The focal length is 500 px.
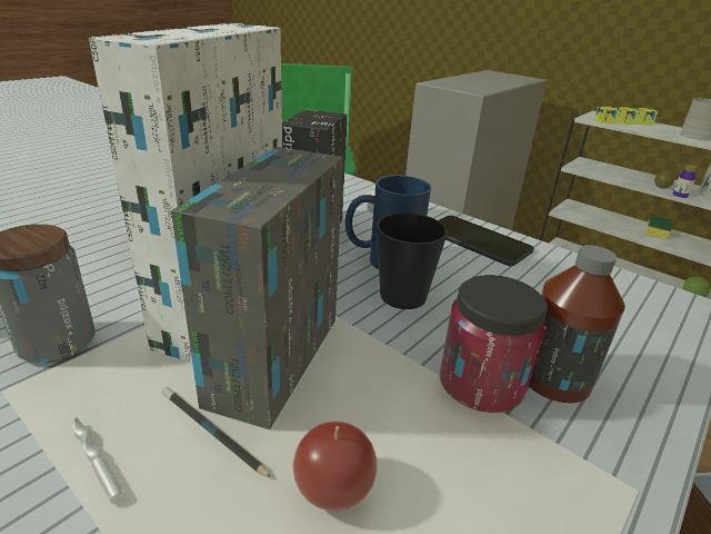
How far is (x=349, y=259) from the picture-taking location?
0.68 metres

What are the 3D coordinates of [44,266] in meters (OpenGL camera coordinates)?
(-0.268, 0.000, -0.428)

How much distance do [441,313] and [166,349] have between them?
0.30 m

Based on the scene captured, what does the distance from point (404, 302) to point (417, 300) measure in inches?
0.58

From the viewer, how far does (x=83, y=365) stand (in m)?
0.47

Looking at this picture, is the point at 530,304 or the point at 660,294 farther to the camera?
the point at 660,294

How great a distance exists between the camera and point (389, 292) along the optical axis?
1.888 feet

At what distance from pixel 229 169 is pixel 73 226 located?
1.277 feet

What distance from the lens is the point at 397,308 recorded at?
582 millimetres

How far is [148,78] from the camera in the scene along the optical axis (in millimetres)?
350

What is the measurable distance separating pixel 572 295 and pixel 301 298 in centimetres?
23.2

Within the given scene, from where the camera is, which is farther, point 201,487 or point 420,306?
point 420,306

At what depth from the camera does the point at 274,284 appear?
0.36m

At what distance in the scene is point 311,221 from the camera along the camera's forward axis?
41.2cm

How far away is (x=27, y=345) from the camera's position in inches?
17.78

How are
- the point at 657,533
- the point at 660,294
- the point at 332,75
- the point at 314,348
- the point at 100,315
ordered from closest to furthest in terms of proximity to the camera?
the point at 657,533 → the point at 314,348 → the point at 100,315 → the point at 660,294 → the point at 332,75

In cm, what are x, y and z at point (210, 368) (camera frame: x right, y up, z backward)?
(-11.7, -8.2, -40.1)
